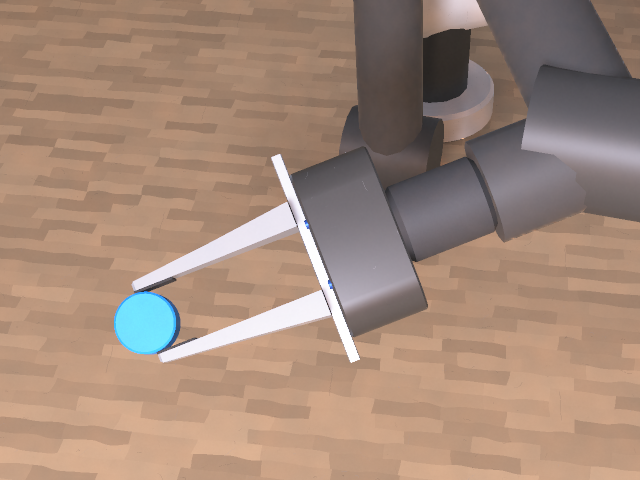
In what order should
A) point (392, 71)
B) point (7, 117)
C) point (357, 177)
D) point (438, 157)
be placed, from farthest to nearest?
point (7, 117) → point (438, 157) → point (392, 71) → point (357, 177)

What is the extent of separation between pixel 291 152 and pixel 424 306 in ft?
2.499

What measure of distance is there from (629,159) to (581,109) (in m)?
0.036

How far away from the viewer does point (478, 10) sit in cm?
146.5

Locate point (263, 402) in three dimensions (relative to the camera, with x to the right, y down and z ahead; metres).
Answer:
(-0.048, 0.137, 1.239)

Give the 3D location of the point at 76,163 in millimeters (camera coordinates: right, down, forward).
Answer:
(-250, -78, 1509)

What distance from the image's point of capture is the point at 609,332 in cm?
130.6

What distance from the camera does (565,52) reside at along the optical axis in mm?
792

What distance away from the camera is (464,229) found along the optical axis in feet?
2.533

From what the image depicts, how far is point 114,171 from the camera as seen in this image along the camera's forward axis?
149.8cm

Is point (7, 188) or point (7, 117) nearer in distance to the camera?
point (7, 188)

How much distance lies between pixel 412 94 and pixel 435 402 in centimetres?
26.5

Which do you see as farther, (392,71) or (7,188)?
(7,188)

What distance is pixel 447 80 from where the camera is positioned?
1517 mm

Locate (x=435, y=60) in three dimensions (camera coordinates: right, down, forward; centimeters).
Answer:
(11.8, -18.3, 149.9)

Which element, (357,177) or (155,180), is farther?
(155,180)

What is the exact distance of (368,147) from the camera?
1322 millimetres

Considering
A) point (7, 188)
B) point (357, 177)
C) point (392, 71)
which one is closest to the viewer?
point (357, 177)

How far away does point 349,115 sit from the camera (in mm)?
1336

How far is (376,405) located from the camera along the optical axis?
4.055ft

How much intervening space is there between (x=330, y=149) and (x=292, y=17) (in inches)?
10.77

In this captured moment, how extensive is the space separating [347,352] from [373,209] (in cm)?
7.7

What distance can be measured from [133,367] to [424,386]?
252 mm
